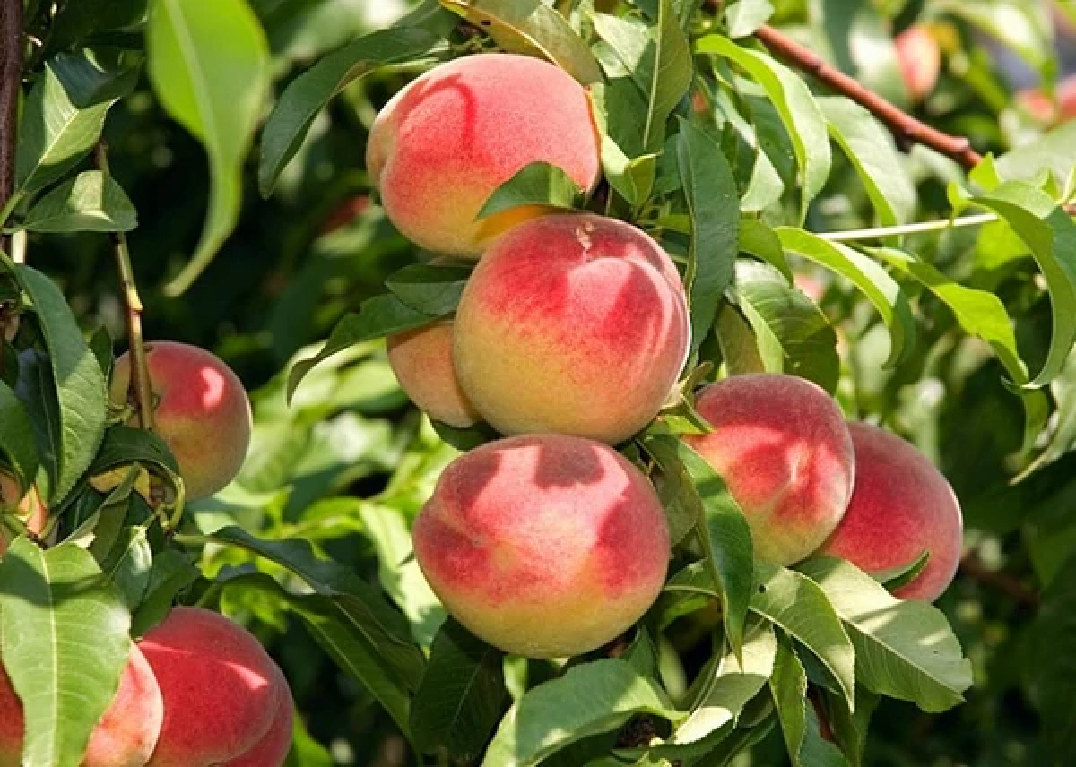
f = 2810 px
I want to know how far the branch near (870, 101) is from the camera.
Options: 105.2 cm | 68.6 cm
105.2 cm
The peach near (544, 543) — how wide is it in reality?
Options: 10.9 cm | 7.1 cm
7.1 cm
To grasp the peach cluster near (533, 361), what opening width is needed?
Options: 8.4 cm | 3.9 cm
8.4 cm
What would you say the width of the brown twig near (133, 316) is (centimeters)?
0.6 cm
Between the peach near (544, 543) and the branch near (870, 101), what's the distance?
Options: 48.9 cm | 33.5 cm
33.5 cm
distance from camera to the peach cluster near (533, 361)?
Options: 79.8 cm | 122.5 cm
79.8 cm
